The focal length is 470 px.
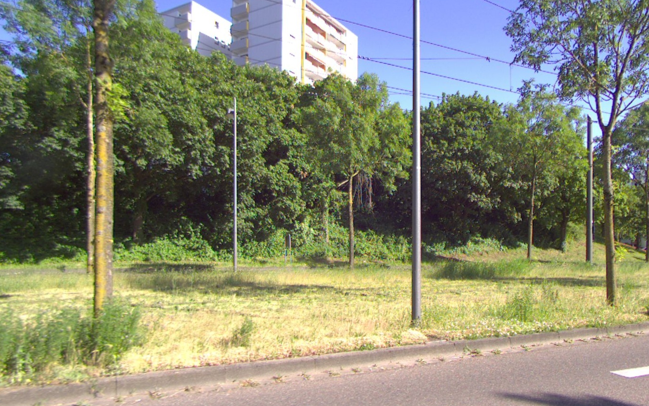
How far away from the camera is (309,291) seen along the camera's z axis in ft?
35.2

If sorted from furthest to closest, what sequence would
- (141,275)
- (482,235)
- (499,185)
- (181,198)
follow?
1. (482,235)
2. (499,185)
3. (181,198)
4. (141,275)

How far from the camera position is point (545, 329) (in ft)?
22.2

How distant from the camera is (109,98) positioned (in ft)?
17.7

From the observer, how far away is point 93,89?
208 inches

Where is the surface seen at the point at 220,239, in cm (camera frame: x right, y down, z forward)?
(-619, 214, 2808)

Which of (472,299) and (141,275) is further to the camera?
(141,275)

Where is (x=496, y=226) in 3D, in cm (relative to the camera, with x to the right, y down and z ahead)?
(1582, 210, 4233)

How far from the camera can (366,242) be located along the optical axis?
3204 cm

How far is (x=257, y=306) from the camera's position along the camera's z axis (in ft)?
27.0

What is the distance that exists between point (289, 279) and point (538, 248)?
34.1 meters

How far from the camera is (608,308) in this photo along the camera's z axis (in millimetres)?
7798

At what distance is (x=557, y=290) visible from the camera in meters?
11.1

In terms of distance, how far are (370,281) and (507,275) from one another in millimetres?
5933

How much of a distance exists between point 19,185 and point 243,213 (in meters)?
13.9

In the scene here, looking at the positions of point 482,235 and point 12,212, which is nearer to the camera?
point 12,212

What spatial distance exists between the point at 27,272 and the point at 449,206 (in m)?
36.2

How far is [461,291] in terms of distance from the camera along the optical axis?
35.6ft

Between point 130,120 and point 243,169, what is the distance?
807 cm

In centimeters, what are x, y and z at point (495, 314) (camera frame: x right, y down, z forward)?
(262, 163, 697)

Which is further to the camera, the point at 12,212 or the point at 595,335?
the point at 12,212

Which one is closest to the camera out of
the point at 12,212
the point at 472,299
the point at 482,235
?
the point at 472,299

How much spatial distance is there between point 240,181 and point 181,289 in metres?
16.9
